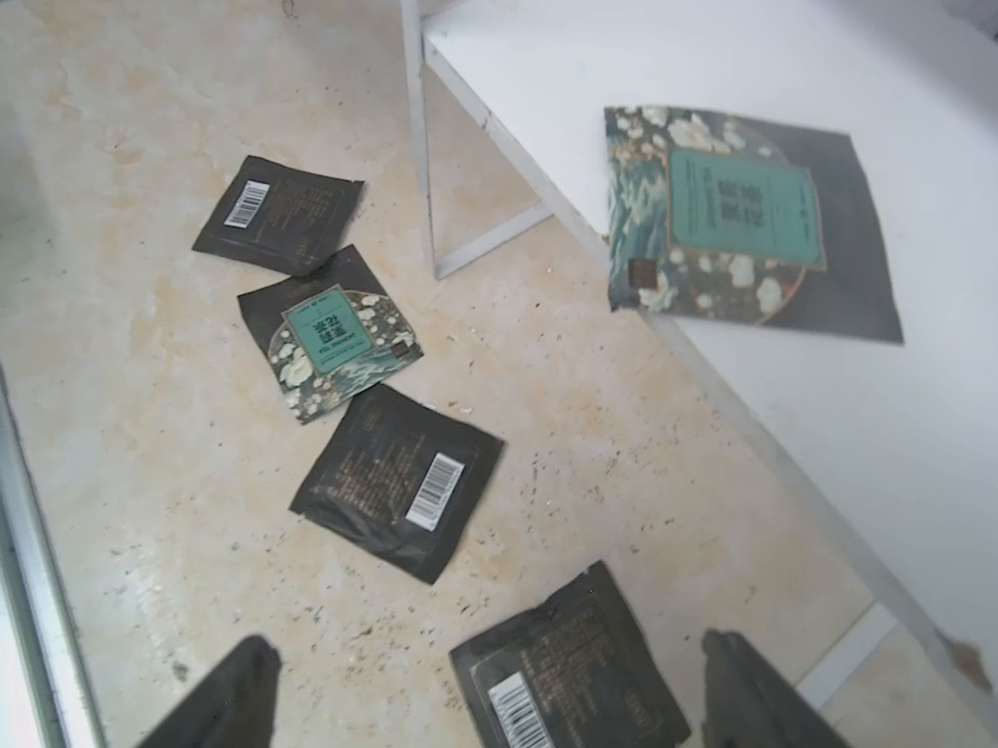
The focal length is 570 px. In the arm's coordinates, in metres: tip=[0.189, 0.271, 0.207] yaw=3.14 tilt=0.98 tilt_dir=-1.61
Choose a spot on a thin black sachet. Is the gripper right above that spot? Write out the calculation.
Thin black sachet: pixel (395, 483)
Going straight down, the gripper lands at: (477, 660)
Offset right in the image: about -0.044 m
Offset up in the image: about 0.074 m
Image right, in the arm's axes = (cos(yaw), sin(yaw)) = (cos(3.14), sin(3.14)) = (-1.000, 0.002)
Image up, in the arm's axes = (-sin(yaw), cos(yaw)) = (-0.002, -1.000)
Move = offset right * image right + offset up * image up = -0.044 * (-1.000, 0.002) + 0.074 * (-0.002, -1.000) = (0.044, -0.074) m
Target = tip + move = (0.189, 0.271) + (0.044, -0.074) = (0.233, 0.197) m
Distance to move = sqrt(0.044^2 + (-0.074)^2) = 0.086 m
Lined up (within 0.02 m)? 0.086 >= 0.02, so no
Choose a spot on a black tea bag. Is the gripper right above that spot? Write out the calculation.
Black tea bag: pixel (276, 224)
Going straight down, the gripper lands at: (477, 660)
Offset right in the image: about -0.133 m
Offset up in the image: about 0.227 m
Image right, in the arm's axes = (cos(yaw), sin(yaw)) = (cos(3.14), sin(3.14)) = (-1.000, 0.002)
Image up, in the arm's axes = (-sin(yaw), cos(yaw)) = (-0.002, -1.000)
Move = offset right * image right + offset up * image up = -0.133 * (-1.000, 0.002) + 0.227 * (-0.002, -1.000) = (0.133, -0.227) m
Target = tip + move = (0.189, 0.271) + (0.133, -0.227) = (0.322, 0.044) m
Distance to move = sqrt(0.133^2 + (-0.227)^2) = 0.263 m
Lined up (within 0.02 m)? 0.263 >= 0.02, so no
